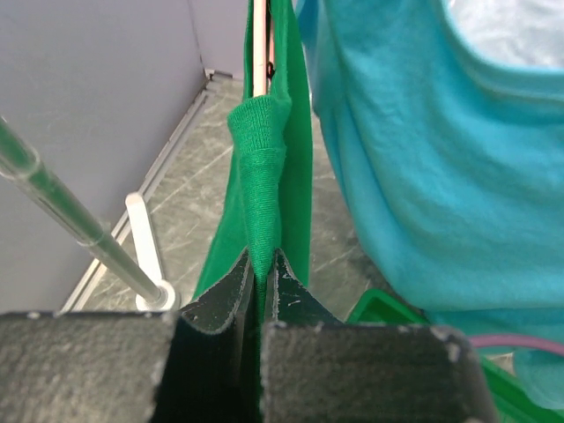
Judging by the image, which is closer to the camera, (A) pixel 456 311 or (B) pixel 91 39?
(A) pixel 456 311

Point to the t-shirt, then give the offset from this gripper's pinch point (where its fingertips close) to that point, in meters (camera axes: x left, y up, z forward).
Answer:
(263, 167), offset (0.000, 0.034, -0.028)

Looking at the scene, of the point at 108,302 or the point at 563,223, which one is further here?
the point at 108,302

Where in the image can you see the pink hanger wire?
(259, 44)

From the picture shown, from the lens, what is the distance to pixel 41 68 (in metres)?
0.39

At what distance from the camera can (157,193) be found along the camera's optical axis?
60.8 cm

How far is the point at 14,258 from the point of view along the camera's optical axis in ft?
1.43

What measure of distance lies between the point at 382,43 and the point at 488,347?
334mm

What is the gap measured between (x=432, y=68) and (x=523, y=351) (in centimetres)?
29.3

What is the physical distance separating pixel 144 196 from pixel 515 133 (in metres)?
0.55

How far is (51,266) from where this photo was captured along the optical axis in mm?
499

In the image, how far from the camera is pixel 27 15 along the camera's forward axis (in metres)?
0.36

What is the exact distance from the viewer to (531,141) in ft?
0.73

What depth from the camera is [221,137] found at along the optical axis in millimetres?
667

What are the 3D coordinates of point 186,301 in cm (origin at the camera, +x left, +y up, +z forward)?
(14.3, -13.4, 52.3)

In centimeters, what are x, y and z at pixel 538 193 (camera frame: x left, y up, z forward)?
(-17.8, 1.4, 23.6)

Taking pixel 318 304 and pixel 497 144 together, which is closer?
pixel 318 304

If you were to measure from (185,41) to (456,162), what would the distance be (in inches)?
22.53

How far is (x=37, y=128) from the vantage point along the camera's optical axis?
0.41 m
